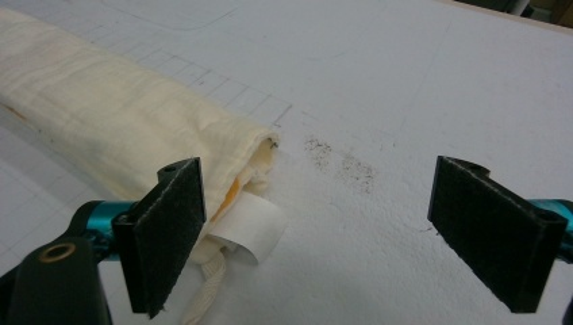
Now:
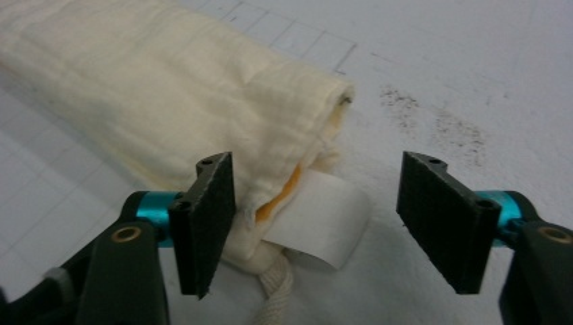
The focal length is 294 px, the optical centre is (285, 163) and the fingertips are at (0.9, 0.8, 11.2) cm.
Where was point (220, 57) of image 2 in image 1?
[185, 113]
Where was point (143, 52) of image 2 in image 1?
[129, 108]
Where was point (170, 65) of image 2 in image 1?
[147, 117]
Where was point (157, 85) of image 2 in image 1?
[137, 131]
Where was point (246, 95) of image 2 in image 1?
[200, 137]
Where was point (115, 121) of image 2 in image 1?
[102, 152]
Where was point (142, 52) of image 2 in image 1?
[128, 108]
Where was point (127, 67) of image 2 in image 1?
[115, 118]
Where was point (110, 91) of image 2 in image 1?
[100, 133]
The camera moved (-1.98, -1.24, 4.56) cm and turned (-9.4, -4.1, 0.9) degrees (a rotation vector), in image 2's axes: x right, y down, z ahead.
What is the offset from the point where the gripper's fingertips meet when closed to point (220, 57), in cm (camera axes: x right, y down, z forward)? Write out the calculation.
Match in image 1: (185, 113)
Lens distortion: small
With the camera's turn undone = (185, 113) rotated by (9.4, 4.1, -0.9) degrees = (203, 65)
Disparity in x = 203 - 220 = -17 px
Pixels from centre = 203 - 285 = -82 px
Depth = (focal length · move right - pixels from centre · move ahead) / disparity = (294 · (-1.98) - (-82) · 4.56) / (-17) = (-582.12 - (-373.92)) / (-17) = -208.2 / (-17) = 12.2 cm
Right of the camera = (x - centre x) · depth / focal length = (220 - 285) · 12.2 / 294 = -2.7 cm
Down from the camera = (y - centre y) · depth / focal length = (57 - 163) · 12.2 / 294 = -4.4 cm
Offset = (right, down, depth) - fingertips = (-2.7, -4.4, 12.2) - (0.9, 0.8, 11.2) = (-3.6, -5.2, 1.0) cm
Between the fingers? no
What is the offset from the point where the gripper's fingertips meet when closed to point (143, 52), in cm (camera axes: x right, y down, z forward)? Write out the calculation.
Match in image 1: (129, 108)
Lens distortion: small
With the camera's turn undone = (129, 108) rotated by (9.4, 4.1, -0.9) degrees = (148, 61)
Disparity in y = 61 - 52 = 9 px, too small to triangulate
Estimated depth ≈ 13.6 cm
Right of the camera = (x - centre x) · depth / focal length = (143 - 285) · 13.6 / 294 = -6.6 cm
Down from the camera = (y - centre y) · depth / focal length = (52 - 163) · 13.6 / 294 = -5.1 cm
Offset = (right, down, depth) - fingertips = (-6.6, -5.1, 13.6) - (0.9, 0.8, 11.2) = (-7.5, -5.9, 2.4) cm
Between the fingers? no
